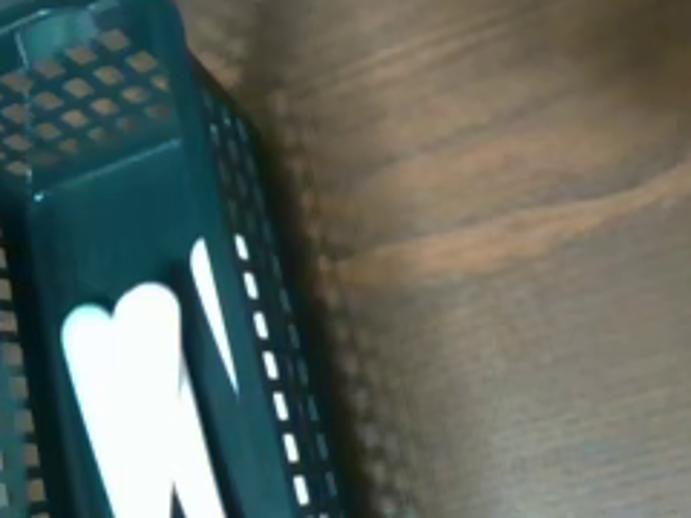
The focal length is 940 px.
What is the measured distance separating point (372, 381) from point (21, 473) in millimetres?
123

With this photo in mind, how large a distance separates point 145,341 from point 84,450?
4.7cm

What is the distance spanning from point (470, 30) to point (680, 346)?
128mm

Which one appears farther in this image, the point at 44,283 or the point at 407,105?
the point at 44,283

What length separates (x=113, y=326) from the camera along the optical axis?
33.4cm

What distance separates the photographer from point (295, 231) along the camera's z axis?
33.1cm

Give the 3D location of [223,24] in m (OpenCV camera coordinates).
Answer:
(-0.045, -0.087, 0.355)

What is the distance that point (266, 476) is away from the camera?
24.7 cm

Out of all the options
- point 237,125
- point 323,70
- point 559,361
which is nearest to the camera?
point 559,361

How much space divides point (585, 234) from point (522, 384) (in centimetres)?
5.2

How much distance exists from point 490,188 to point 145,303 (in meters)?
0.125

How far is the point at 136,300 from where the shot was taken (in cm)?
32.8

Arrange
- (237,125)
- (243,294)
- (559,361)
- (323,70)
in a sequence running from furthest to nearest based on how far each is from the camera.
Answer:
(323,70)
(237,125)
(559,361)
(243,294)

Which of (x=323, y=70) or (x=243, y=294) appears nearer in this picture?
(x=243, y=294)

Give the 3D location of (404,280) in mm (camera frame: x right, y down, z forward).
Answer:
(20, 7, 315)

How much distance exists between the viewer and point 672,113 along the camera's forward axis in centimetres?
29.4

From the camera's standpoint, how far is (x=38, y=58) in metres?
0.288

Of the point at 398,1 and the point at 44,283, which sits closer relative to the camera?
the point at 398,1

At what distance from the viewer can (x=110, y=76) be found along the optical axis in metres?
0.302

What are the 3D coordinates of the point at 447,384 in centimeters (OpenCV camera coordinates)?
(3.4, 4.1, 30.4)

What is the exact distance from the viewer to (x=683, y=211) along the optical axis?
0.288 m

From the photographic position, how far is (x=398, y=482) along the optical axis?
30.5 centimetres

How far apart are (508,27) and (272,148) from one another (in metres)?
0.093
